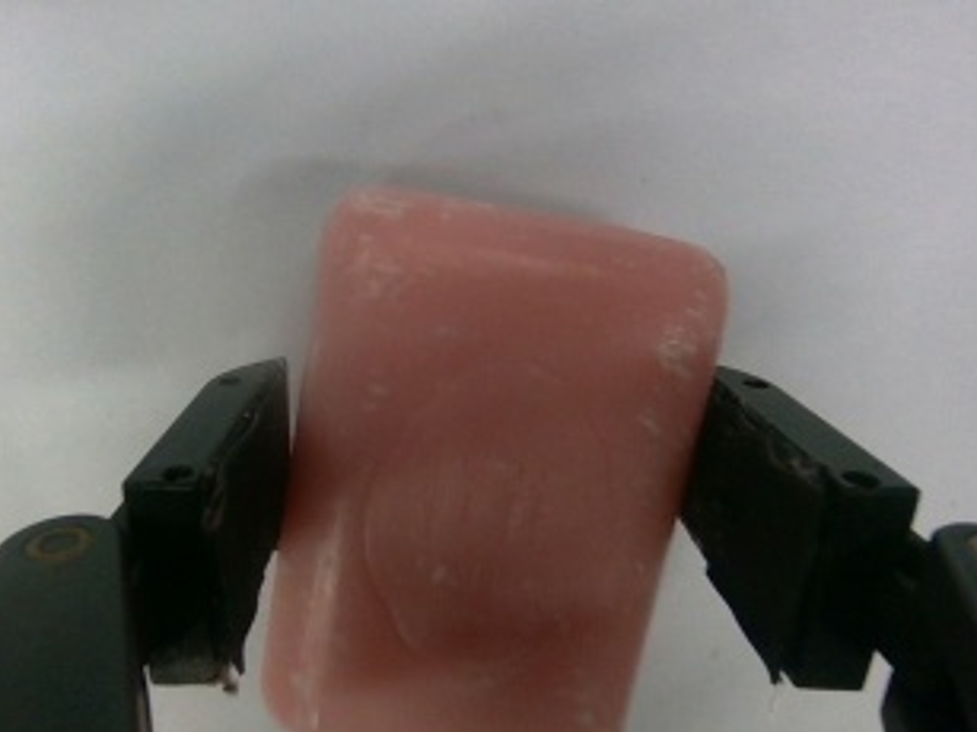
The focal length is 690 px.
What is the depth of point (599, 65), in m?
0.106
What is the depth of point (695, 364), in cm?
7.8
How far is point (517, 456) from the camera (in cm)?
7.8
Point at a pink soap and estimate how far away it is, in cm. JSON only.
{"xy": [520, 326], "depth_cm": 7.6}
